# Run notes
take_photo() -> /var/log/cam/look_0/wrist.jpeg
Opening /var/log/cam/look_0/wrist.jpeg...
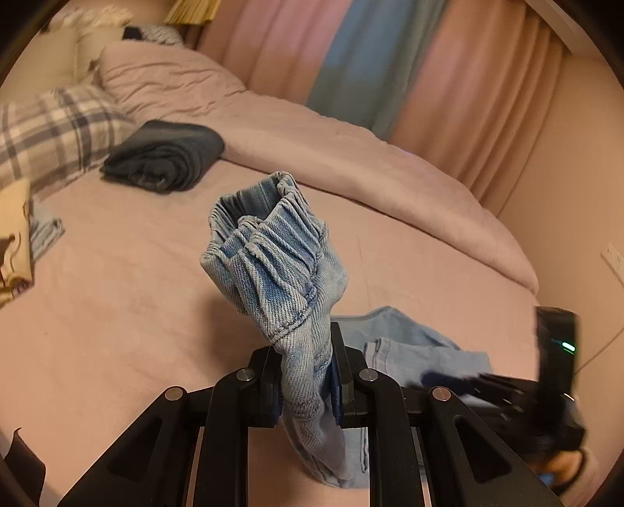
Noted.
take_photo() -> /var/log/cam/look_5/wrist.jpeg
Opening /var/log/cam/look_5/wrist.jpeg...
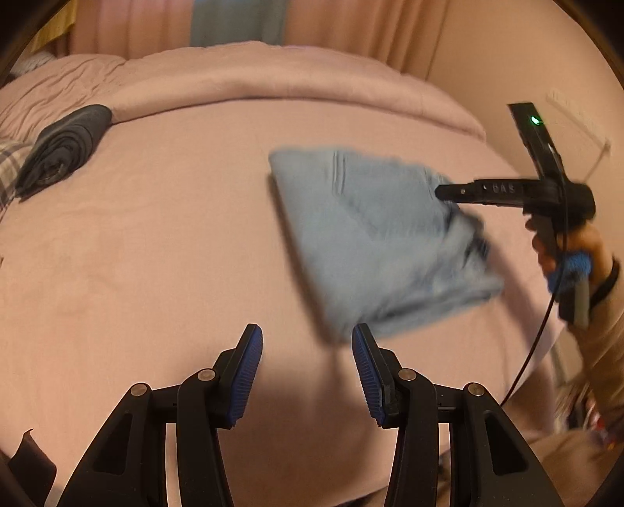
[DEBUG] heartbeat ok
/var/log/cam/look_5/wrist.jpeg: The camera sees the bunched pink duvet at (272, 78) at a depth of 41.8 centimeters.
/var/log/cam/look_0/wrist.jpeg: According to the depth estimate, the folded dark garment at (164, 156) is 31.3 centimeters from the camera.
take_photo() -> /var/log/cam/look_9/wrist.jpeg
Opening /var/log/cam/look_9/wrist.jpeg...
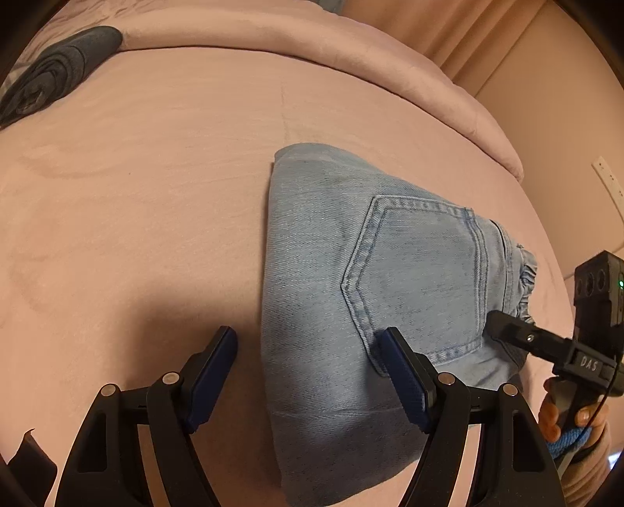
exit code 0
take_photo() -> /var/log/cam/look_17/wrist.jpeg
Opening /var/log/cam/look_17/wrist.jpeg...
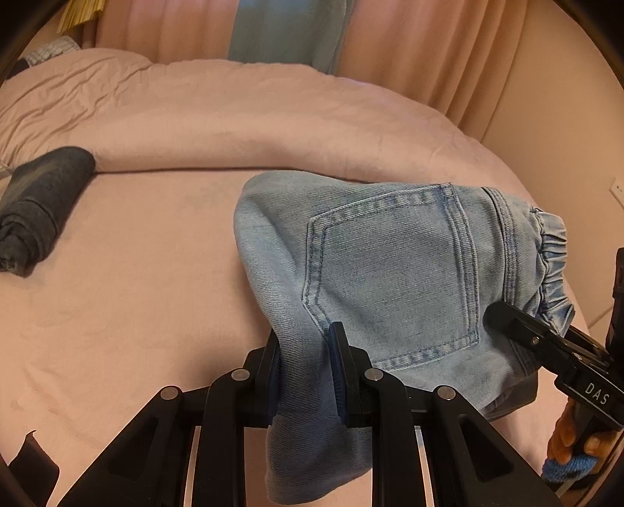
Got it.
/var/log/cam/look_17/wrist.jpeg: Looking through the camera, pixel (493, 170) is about 48.7 centimeters away.
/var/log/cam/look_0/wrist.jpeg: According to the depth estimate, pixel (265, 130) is 54.3 centimeters from the camera.
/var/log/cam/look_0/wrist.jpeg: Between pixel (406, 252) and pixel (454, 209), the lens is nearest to pixel (406, 252).
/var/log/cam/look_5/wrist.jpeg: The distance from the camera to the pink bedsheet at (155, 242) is 18.4 centimeters.
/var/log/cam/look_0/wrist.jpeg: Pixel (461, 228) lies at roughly 57.3 centimeters from the camera.
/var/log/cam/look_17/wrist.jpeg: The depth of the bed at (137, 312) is 17.5 centimeters.
